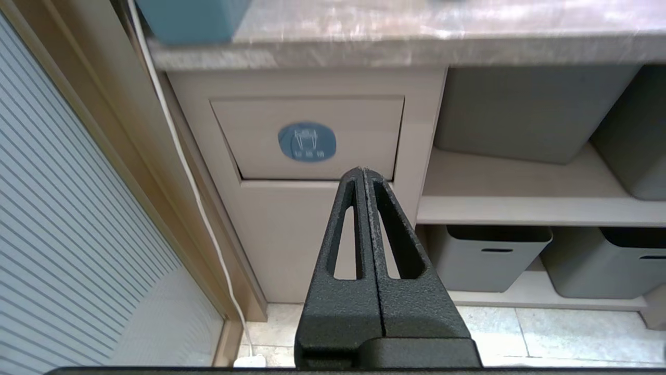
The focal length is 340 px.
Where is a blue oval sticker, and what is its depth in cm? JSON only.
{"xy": [306, 141], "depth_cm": 59.7}
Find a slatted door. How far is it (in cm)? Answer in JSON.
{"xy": [67, 234], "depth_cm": 43.6}
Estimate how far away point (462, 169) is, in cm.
85.2
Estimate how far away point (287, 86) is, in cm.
50.1
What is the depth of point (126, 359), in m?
0.55
